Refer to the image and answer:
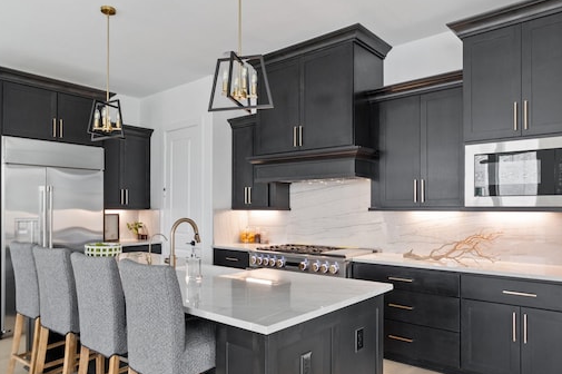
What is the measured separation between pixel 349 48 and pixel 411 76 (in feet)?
2.50

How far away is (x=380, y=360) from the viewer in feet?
7.85

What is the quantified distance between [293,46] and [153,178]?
10.1 ft

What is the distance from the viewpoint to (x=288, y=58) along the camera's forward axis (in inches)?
165

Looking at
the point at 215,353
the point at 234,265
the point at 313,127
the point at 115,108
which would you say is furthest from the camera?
the point at 234,265

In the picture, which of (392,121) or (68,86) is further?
(68,86)

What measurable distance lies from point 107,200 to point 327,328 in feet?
14.5

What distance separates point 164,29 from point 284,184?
2.09 m

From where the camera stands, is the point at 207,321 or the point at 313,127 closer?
the point at 207,321

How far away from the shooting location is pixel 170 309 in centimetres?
179

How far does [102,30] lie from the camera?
12.8 ft

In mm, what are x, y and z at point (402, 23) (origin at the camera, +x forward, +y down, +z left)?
(3785, -1450, -1079)

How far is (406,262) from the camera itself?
11.6 ft

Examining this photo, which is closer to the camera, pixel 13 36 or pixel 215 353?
pixel 215 353

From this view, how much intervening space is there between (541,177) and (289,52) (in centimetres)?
246

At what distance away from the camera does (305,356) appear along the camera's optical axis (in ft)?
6.04

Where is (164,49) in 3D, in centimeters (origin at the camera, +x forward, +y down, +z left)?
(441, -145, 124)

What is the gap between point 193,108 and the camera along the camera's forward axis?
557cm

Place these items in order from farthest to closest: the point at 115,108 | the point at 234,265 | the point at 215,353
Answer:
the point at 234,265 → the point at 115,108 → the point at 215,353

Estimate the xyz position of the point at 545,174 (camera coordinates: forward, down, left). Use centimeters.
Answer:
(297, -9, -186)

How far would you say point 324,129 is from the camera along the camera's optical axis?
395 cm

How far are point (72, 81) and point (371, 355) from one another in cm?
510

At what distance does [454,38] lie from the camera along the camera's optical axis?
388 centimetres
